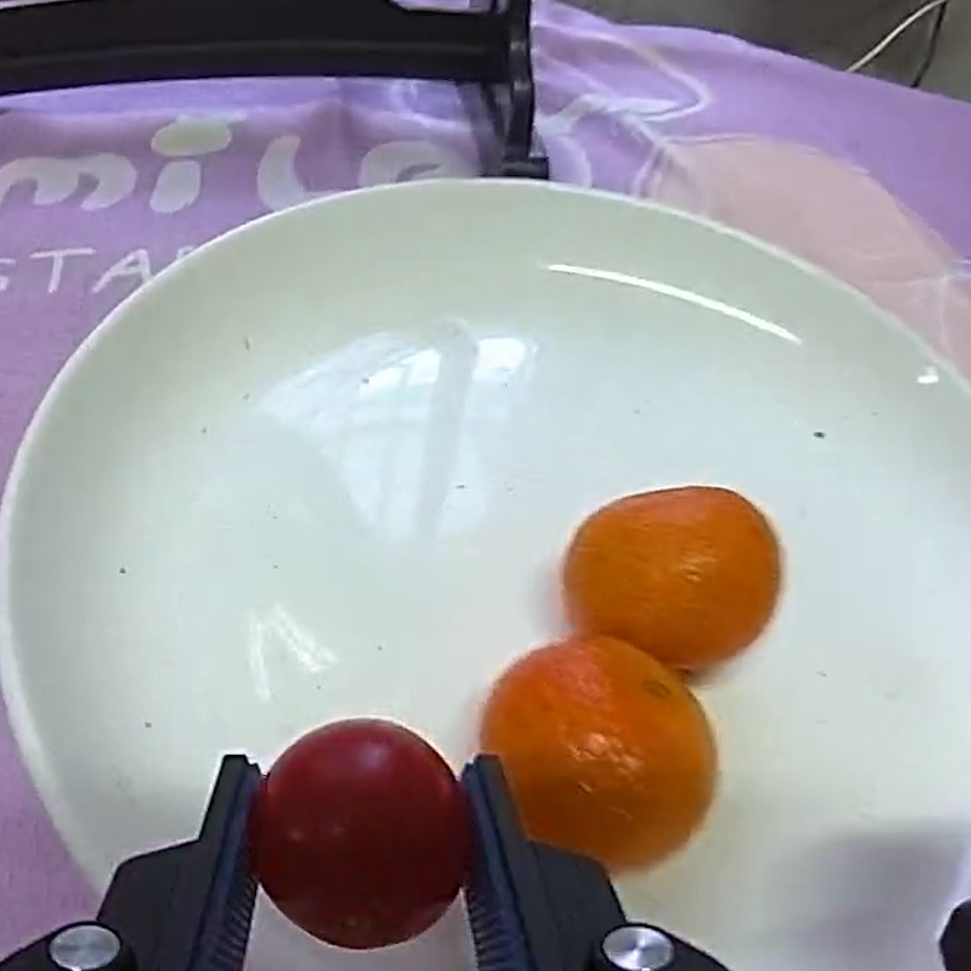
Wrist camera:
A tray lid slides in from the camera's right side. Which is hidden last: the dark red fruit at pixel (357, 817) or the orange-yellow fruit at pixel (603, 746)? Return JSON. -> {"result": "the dark red fruit"}
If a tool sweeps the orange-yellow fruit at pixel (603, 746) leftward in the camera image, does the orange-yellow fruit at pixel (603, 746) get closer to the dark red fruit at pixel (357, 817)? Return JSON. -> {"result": "yes"}
